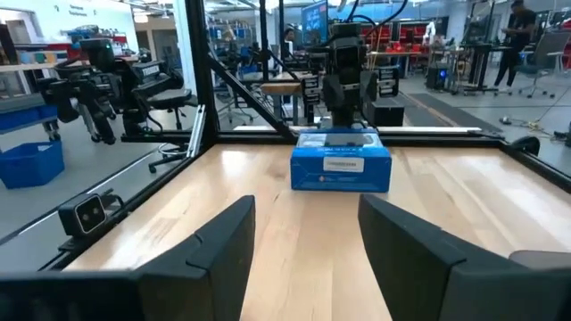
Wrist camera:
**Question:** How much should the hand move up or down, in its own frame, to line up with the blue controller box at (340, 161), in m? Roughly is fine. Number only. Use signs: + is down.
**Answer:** 0.12

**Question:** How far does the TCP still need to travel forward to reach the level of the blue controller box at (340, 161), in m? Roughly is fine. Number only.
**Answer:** 0.37

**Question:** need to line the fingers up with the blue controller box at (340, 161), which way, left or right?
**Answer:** right

